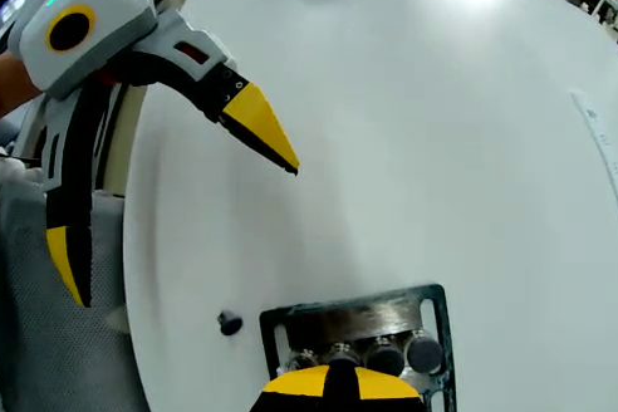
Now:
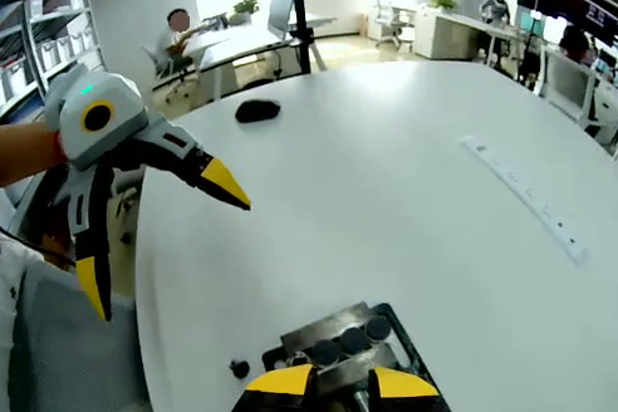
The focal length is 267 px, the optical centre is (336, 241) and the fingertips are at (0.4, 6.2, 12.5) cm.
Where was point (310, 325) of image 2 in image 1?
[335, 311]
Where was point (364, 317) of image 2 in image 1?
[410, 318]
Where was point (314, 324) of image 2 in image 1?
[340, 311]
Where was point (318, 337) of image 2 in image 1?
[342, 333]
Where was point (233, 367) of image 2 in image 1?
[223, 321]
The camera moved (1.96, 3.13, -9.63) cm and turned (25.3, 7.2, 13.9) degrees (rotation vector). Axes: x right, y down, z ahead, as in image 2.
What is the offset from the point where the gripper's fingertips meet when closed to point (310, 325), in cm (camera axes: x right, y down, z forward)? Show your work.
Match in image 1: (335, 311)
Lens distortion: small
Corrected for the turn = (335, 311) rotated by (-25.3, -7.2, -13.9) degrees = (335, 467)
Disparity in y = 467 − 325 = 142 px
Pixels from centre = 467 − 241 = 226 px
Depth = (focal length × move down − pixels from centre × move ahead) ÷ disparity = (267 × 3.13 − 226 × (-9.63)) ÷ 142 = (835.71 − (-2176.38)) ÷ 142 = 3012.09 ÷ 142 = 21.2 cm
Right of the camera ≈ -2.1 cm
Down from the camera ≈ 7.0 cm
Offset = (right, down, depth) − fingertips = (-2.1, 7.0, 21.2) − (0.4, 6.2, 12.5) = (-2.5, 0.8, 8.7) cm
Between the fingers? no
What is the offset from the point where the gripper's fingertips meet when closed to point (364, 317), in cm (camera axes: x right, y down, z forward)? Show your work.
Match in image 1: (410, 318)
Lens distortion: small
Corrected for the turn = (410, 318) rotated by (-25.3, -7.2, -13.9) degrees = (424, 445)
Disparity in y = 445 − 317 = 128 px
Pixels from centre = 445 − 241 = 204 px
Depth = (focal length × move down − pixels from centre × move ahead) ÷ disparity = (267 × 3.13 − 204 × (-9.63)) ÷ 128 = (835.71 − (-1964.52)) ÷ 128 = 2800.23 ÷ 128 = 21.9 cm
Right of the camera ≈ 2.4 cm
Down from the camera ≈ 6.4 cm
Offset = (right, down, depth) − fingertips = (2.4, 6.4, 21.9) − (0.4, 6.2, 12.5) = (2.0, 0.2, 9.4) cm
Between the fingers? no
